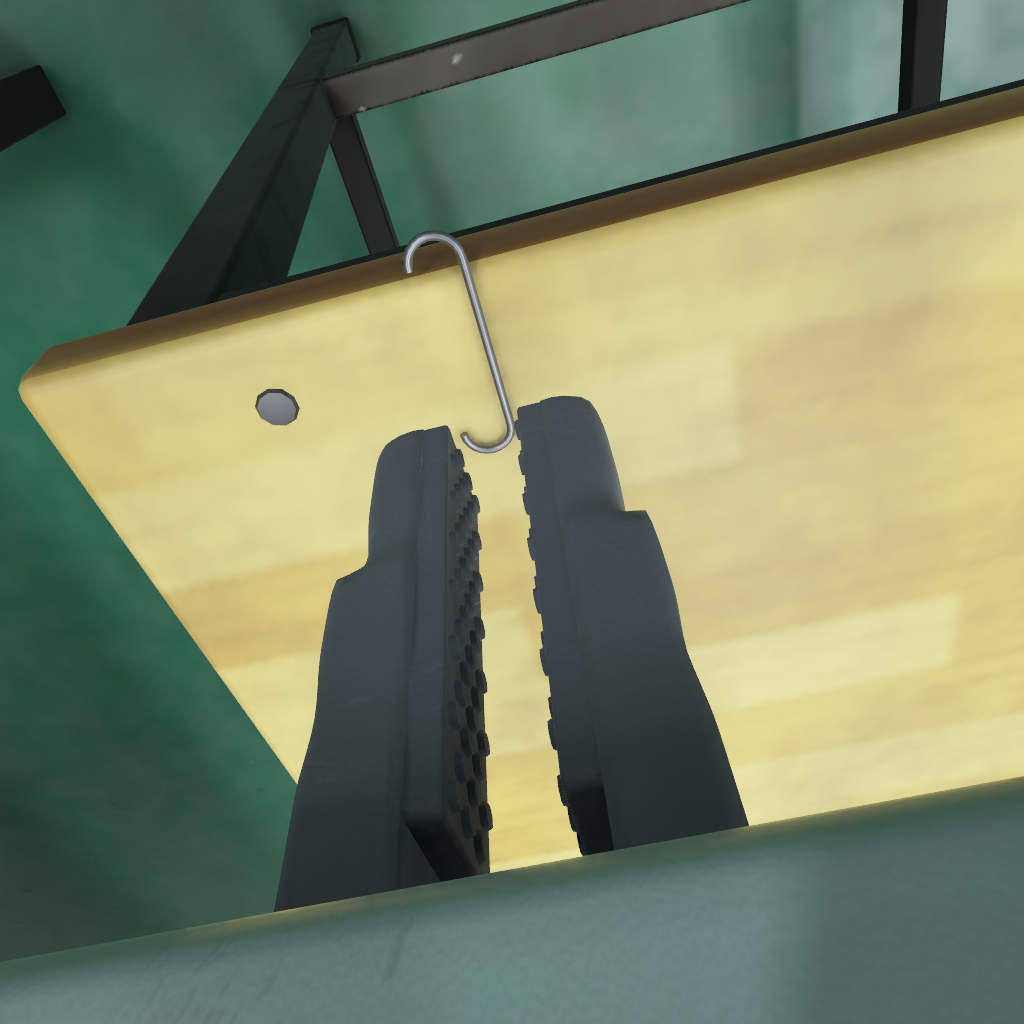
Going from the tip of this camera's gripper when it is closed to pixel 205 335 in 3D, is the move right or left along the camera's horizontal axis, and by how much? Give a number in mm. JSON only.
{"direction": "left", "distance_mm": 50}

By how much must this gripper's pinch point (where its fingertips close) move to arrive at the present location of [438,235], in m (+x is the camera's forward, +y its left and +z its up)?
(-0.004, 0.008, 0.024)

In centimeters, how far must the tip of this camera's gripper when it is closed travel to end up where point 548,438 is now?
3.5

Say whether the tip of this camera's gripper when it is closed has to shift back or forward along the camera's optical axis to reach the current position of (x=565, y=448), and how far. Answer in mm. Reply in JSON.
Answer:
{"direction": "back", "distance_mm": 35}

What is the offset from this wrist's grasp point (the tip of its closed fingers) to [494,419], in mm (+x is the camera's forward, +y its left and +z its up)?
(20, 0, -3)

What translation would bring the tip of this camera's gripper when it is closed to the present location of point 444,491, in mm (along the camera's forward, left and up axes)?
(-35, 5, -19)

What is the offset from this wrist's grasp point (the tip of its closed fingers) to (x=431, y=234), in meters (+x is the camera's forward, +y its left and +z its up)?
(-0.004, 0.009, 0.024)

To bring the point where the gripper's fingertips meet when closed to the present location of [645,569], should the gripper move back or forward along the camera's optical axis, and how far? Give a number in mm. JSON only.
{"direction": "back", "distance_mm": 55}

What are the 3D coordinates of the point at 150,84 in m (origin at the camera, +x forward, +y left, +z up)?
(0.509, 0.230, 0.272)

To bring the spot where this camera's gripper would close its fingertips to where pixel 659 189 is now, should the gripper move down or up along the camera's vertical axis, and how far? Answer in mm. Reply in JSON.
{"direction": "up", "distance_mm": 35}

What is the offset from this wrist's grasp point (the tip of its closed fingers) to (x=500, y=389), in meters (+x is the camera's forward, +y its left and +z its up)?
(0.014, -0.001, 0.001)

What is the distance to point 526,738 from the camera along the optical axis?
0.700 ft

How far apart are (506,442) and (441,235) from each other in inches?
1.63

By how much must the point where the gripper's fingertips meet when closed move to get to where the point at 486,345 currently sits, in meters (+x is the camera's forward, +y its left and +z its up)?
(0.009, 0.001, 0.008)

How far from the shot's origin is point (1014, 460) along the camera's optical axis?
16.7 cm

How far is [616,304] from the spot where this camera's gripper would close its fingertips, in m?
0.03

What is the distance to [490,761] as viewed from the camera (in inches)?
8.60

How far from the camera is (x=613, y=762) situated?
2.46 inches
